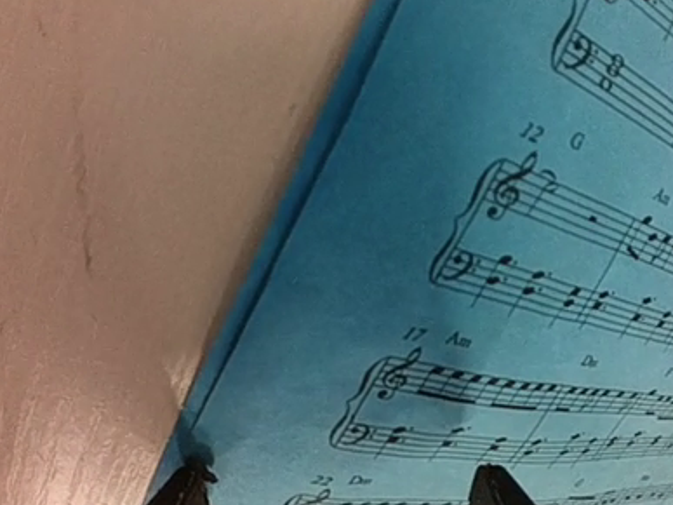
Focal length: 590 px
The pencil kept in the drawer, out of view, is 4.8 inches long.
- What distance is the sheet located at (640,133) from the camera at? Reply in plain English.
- The photo places the sheet located at (640,133) at a depth of 0.085m.
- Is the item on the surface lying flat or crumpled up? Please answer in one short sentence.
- It is lying flat.
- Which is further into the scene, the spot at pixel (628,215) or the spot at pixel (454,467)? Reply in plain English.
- Of the two, the spot at pixel (628,215) and the spot at pixel (454,467), the farther is the spot at pixel (454,467).
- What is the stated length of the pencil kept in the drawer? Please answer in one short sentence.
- The pencil is 4.8 inches long.
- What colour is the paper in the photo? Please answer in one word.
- Blue.
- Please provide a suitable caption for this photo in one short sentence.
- Printed sheet music on blue paper rests on a pale brown surface.
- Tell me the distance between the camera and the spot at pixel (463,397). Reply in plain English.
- In camera coordinates, the spot at pixel (463,397) has a depth of 0.103m.
